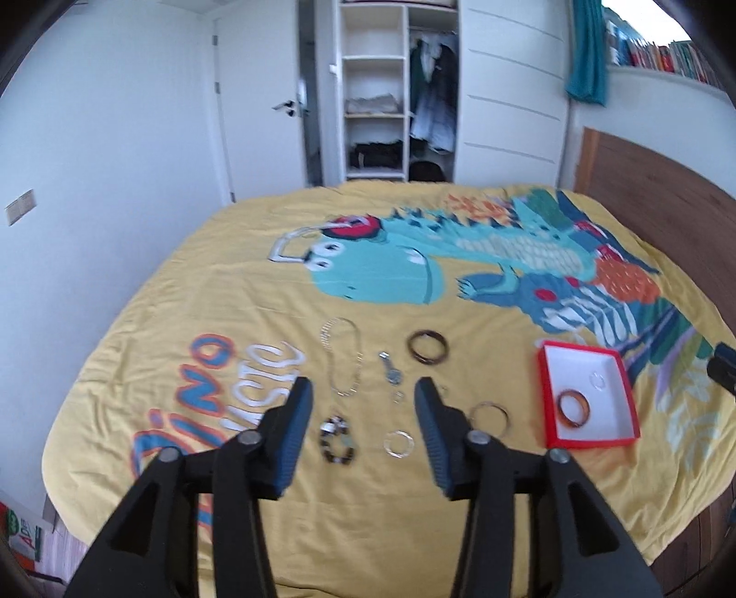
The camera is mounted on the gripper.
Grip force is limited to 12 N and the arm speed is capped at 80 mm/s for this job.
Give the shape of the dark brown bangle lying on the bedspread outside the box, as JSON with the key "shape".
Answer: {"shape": "ring"}
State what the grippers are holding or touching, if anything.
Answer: The grippers aren't holding anything.
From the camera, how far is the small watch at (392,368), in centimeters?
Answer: 47.5
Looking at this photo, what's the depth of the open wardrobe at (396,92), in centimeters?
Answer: 150.6
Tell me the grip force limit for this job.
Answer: 12 N
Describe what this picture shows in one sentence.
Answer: Two black and blue grippers reach over a bed with a yellow dinosaur bedspread, on which bracelets, a necklace, a watch and a red-rimmed white box are laid out, with an open wardrobe behind.
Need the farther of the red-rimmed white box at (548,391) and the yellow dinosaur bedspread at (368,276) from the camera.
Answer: yellow dinosaur bedspread
